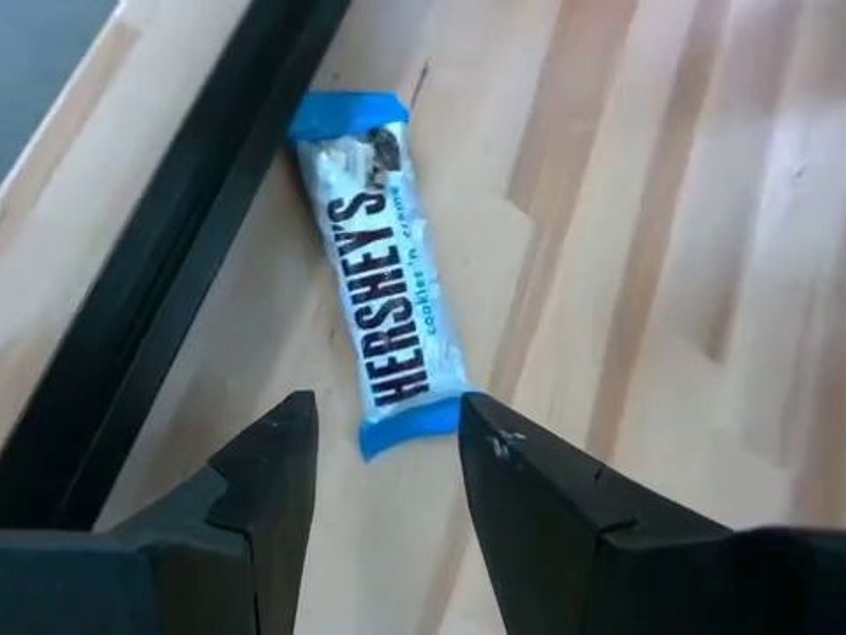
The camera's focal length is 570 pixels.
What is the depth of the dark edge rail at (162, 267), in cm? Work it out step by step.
Physical size ~ 1.9 cm
Edge pixels: (116, 241), (206, 291)
Apparent size = sqrt((206 - 116)**2 + (291 - 241)**2) = 103 px
Depth = focal length * physical size / apparent size = 570 * 1.9 / 103 = 10.5 cm
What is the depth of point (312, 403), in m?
0.098
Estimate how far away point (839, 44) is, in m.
0.265
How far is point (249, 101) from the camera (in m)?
0.122
